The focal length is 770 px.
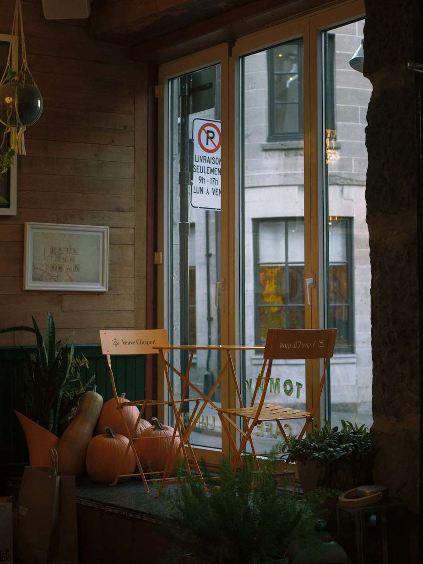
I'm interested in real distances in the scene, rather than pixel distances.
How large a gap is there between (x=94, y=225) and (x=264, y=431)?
6.10ft

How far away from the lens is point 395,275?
10.8ft

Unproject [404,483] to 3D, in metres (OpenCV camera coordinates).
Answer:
(0.80, 0.83, 3.20)

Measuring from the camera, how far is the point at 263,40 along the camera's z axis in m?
4.81

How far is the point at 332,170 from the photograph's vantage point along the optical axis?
440cm

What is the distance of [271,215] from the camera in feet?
15.7

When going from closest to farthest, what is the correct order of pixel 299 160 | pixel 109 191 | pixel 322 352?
pixel 322 352 < pixel 299 160 < pixel 109 191

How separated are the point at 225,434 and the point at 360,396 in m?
1.17

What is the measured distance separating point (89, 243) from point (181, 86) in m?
1.32

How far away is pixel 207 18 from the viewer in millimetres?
5002

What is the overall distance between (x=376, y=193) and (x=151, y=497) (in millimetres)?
1973

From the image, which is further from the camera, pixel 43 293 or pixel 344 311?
pixel 43 293

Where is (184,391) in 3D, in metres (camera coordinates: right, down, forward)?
(-0.15, 0.60, 4.26)

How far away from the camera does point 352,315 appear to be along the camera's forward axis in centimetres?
429

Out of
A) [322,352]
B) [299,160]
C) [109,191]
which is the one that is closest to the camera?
[322,352]

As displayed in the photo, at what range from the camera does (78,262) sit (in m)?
5.29

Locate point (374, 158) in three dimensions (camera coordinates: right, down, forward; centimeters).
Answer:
(72, -55, 343)

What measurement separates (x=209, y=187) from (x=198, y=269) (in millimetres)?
567

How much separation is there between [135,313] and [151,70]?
1.79m

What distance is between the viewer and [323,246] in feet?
14.6

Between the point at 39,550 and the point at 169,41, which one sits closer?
the point at 39,550

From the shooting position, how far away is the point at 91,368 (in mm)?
5284

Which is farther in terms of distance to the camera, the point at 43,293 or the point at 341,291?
the point at 43,293
